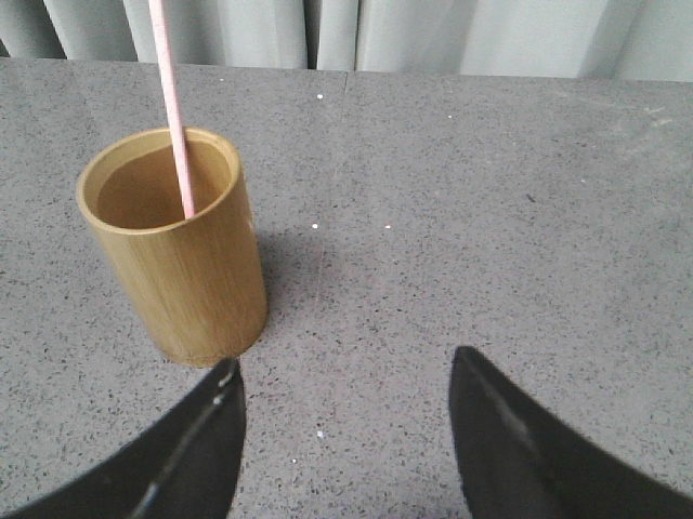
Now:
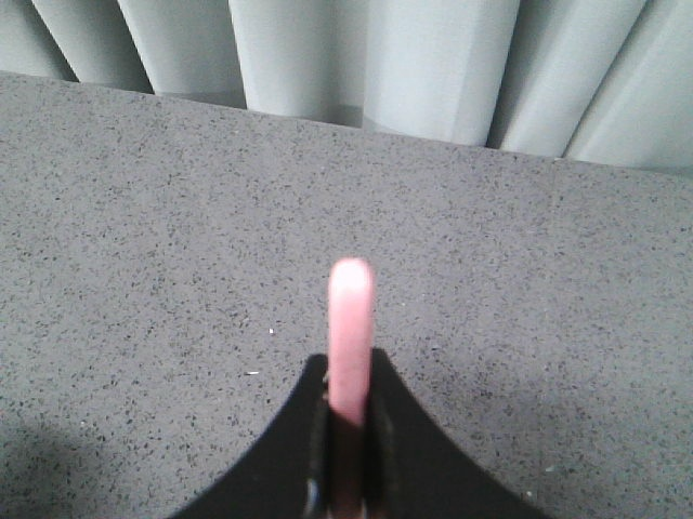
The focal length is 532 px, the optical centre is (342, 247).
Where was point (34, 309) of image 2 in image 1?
out of view
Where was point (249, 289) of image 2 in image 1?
hidden
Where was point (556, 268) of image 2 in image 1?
[345, 121]
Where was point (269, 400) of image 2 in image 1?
hidden
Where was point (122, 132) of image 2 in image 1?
[47, 80]
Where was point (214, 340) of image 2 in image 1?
hidden
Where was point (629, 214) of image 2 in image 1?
[391, 92]
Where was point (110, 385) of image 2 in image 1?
[51, 202]
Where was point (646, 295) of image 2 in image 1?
[398, 127]
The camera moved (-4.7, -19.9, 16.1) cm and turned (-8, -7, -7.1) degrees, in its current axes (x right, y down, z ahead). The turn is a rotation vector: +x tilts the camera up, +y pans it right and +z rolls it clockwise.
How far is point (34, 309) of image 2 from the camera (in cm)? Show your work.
Match in image 1: out of view, so can't triangulate
Estimated depth ≈ 31.9 cm
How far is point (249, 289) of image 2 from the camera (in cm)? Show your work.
Match in image 1: hidden, so can't triangulate
Estimated depth ≈ 32.3 cm
